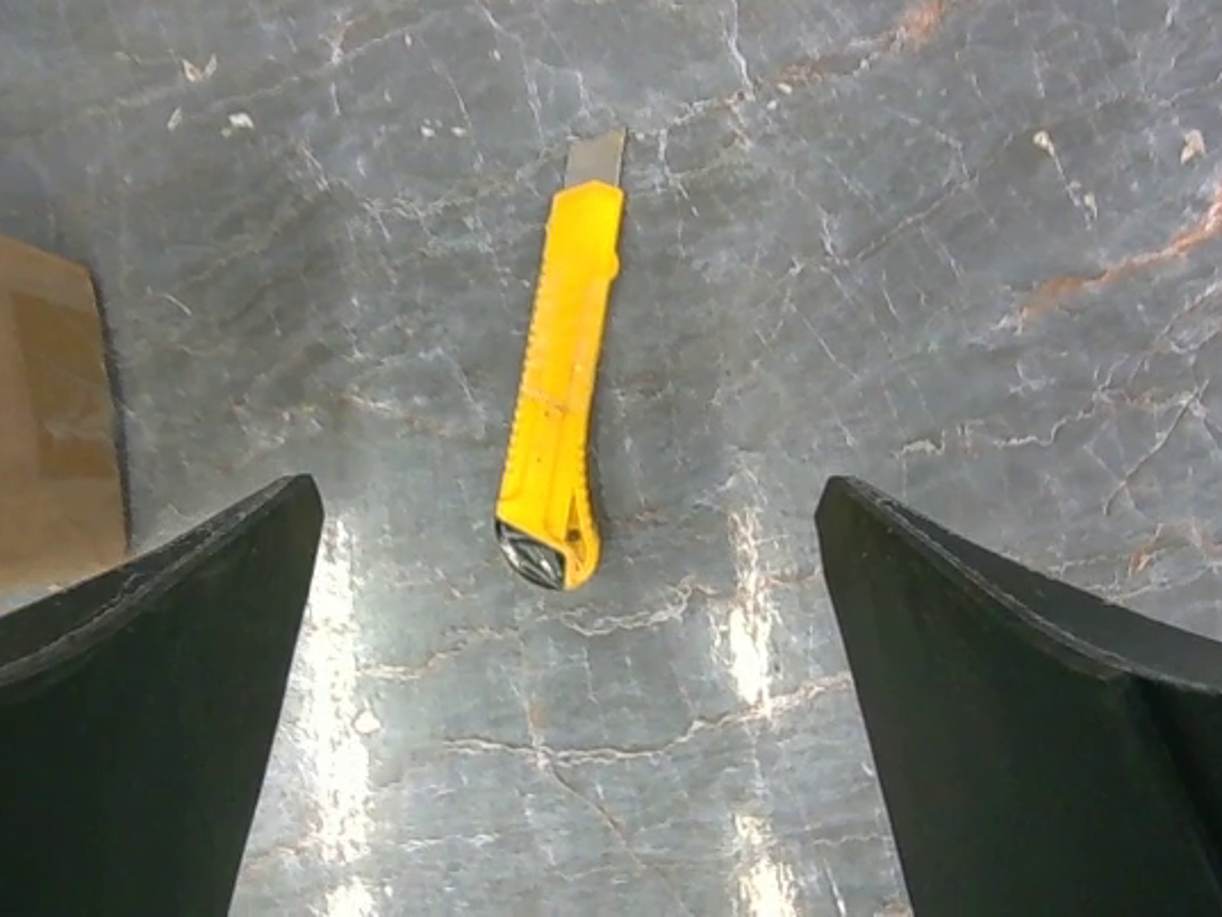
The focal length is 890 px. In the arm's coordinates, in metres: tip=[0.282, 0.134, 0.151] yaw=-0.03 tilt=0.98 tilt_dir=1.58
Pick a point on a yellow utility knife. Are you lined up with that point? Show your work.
Yellow utility knife: pixel (549, 540)
Going straight down, the gripper lands at: (601, 488)
Gap right in the image ~ -0.016 m
Gap up in the image ~ -0.015 m
Image right, in the arm's axes = (cos(yaw), sin(yaw)) = (cos(-0.03), sin(-0.03)) = (1.000, -0.030)
Image up, in the arm's axes = (-sin(yaw), cos(yaw)) = (0.030, 1.000)
Move = gap right * image right + gap up * image up = -0.016 * (1.000, -0.030) + (-0.015) * (0.030, 1.000) = (-0.016, -0.015) m
New position = tip + move = (0.282, 0.134) + (-0.016, -0.015) = (0.266, 0.119) m
Distance to move = sqrt((-0.016)**2 + (-0.015)**2) = 0.022 m
Lined up (within 0.02 m)? 0.022 >= 0.02, so no
